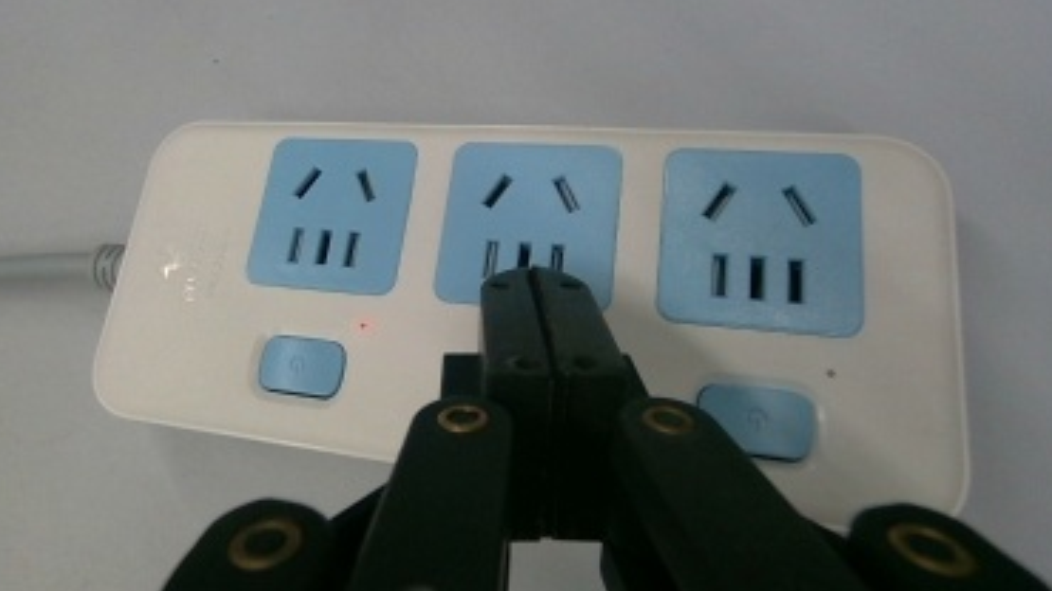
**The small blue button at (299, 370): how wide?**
approx. 1.1 cm

